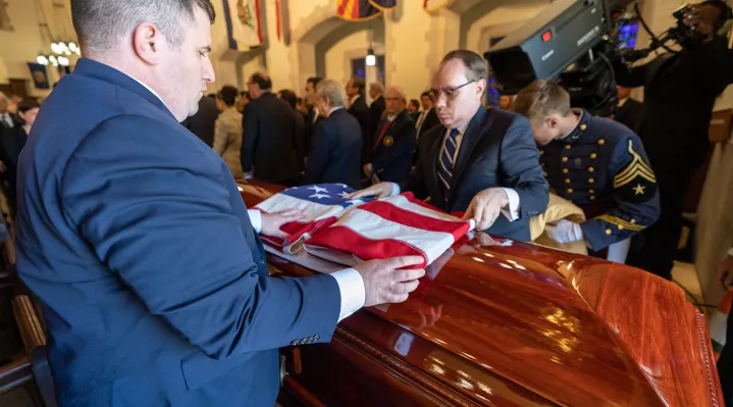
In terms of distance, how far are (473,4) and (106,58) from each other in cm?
773

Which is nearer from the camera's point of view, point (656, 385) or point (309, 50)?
point (656, 385)

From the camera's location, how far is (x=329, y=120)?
11.2 feet

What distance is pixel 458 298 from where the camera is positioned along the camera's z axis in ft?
2.87

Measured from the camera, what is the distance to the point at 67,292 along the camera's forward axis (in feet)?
2.23

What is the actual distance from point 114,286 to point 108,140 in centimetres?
27

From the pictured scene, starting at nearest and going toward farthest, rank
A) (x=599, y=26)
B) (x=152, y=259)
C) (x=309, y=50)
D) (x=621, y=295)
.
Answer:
(x=152, y=259) → (x=621, y=295) → (x=599, y=26) → (x=309, y=50)

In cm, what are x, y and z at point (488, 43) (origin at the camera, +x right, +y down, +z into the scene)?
(250, -327, 765)

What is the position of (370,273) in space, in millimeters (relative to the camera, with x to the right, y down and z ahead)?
(9, 150, 800)

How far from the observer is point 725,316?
1786mm

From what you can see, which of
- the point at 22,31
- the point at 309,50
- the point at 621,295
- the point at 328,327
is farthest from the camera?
the point at 22,31

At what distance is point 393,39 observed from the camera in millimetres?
7854

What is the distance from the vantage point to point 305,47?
10.1 meters

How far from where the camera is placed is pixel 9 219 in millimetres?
4585

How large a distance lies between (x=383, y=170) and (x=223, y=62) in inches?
442

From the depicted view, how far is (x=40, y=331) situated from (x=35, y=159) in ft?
2.56

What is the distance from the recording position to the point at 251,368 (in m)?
0.87

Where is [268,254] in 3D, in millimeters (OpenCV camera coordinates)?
(-316, 165, 1213)

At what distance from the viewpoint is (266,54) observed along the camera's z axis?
11.0m

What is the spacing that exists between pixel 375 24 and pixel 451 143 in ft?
29.3

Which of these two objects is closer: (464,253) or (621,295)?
(621,295)

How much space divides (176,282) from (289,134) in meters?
3.55
